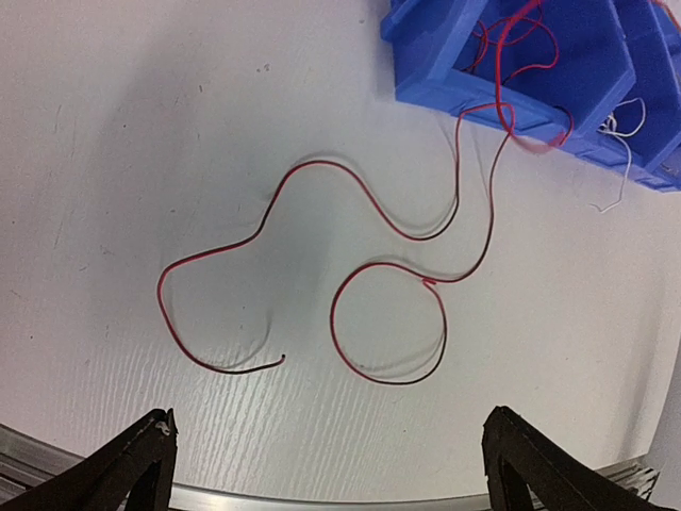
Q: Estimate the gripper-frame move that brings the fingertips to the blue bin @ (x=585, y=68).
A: Right by 190 millimeters, then up by 124 millimeters, then forward by 177 millimeters.
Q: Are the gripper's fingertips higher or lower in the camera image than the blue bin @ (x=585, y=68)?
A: Lower.
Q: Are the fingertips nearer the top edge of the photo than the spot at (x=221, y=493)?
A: Yes.
